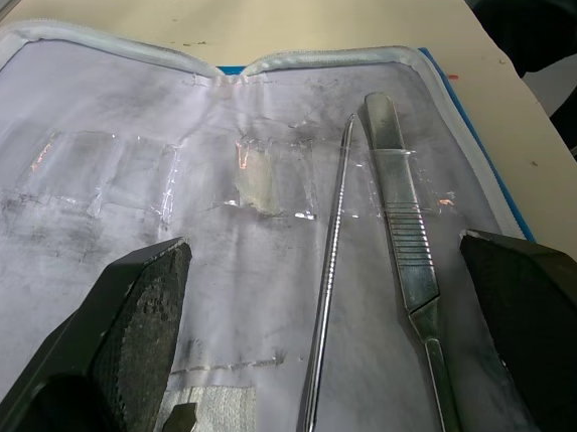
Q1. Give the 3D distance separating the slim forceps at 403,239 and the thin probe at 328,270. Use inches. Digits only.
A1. 0.9

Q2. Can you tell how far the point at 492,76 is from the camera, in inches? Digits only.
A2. 6.8

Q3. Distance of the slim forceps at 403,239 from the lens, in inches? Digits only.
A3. 4.3

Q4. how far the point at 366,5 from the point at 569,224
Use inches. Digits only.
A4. 7.3

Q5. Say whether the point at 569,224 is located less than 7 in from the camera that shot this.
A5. Yep.

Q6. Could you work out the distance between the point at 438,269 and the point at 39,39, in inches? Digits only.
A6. 7.5

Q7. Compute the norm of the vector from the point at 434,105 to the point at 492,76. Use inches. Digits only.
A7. 1.8

